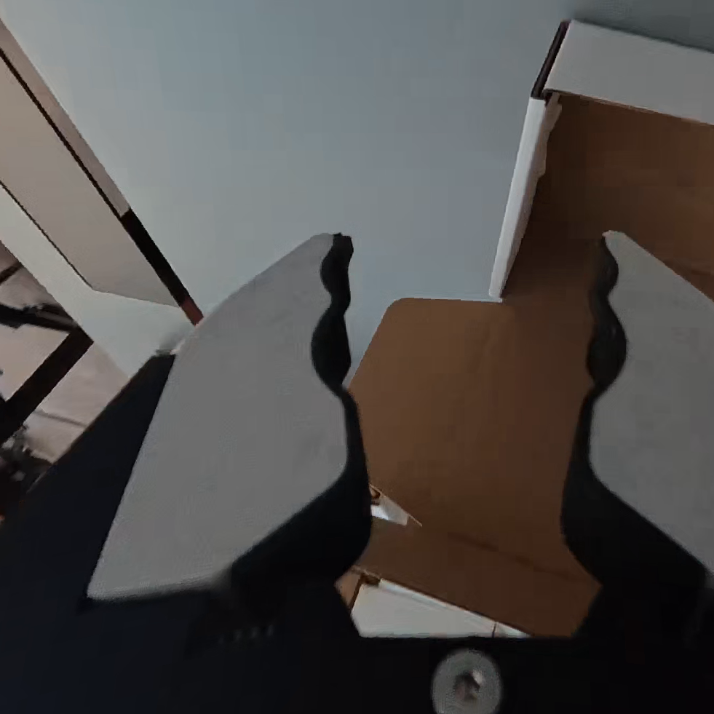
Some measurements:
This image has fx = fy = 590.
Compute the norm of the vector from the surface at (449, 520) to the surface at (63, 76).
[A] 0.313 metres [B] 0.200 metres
[A] 0.313 metres
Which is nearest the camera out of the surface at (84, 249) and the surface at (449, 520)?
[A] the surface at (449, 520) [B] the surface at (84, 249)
[A] the surface at (449, 520)
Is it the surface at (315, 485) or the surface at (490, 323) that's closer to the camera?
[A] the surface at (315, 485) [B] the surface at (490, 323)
[A] the surface at (315, 485)
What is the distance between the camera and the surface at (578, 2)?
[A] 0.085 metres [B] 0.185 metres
[B] 0.185 metres
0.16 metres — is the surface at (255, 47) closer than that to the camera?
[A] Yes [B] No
[B] No
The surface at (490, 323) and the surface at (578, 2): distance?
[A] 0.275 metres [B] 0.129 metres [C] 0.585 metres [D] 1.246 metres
[B] 0.129 metres
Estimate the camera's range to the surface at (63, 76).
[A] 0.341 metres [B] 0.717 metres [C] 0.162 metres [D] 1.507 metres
[A] 0.341 metres
